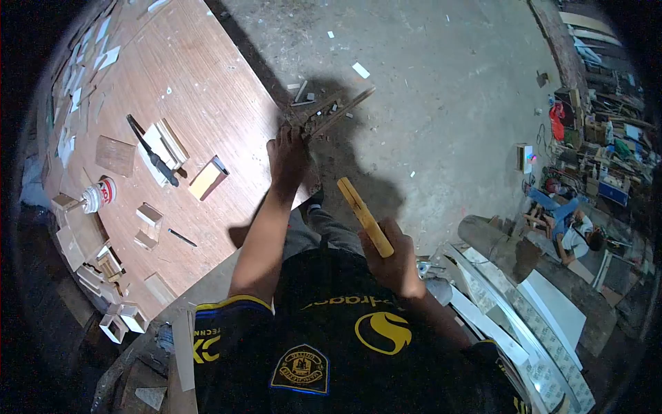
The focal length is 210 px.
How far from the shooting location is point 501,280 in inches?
67.15

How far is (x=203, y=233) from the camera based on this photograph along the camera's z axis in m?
0.50

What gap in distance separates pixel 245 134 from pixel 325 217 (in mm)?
797

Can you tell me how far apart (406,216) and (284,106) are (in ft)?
3.68

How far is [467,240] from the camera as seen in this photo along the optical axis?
1645 millimetres

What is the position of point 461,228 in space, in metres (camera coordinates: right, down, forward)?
(1.066, 0.126, 1.692)

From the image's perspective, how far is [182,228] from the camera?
473mm

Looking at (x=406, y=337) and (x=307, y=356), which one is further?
(x=406, y=337)

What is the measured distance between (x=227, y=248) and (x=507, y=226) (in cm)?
263.2

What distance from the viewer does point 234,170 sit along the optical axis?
46.2 cm

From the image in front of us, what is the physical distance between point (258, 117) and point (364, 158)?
0.94 m

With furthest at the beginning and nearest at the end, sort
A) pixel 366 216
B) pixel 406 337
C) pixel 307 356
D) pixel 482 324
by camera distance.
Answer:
1. pixel 482 324
2. pixel 366 216
3. pixel 406 337
4. pixel 307 356

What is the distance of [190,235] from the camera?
19.24 inches

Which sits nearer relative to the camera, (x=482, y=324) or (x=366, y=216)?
(x=366, y=216)

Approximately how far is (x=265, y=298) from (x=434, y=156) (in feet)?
4.84

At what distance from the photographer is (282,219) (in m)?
0.39

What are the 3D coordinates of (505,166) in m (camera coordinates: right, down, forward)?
(1.764, -0.513, 1.759)

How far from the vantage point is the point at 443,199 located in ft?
5.18

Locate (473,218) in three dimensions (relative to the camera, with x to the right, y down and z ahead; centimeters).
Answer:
(120.2, 4.1, 169.1)

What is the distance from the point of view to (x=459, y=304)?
1757 mm

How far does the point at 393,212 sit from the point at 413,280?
121.3cm

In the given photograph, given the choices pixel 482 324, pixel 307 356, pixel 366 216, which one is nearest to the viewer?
pixel 307 356

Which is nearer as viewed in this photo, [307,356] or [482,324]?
[307,356]
